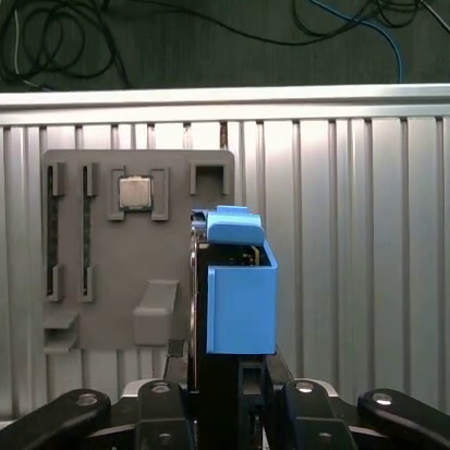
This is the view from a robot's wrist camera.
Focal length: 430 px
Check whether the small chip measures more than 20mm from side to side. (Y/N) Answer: Y
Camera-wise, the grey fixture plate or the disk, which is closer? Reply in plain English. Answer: the disk
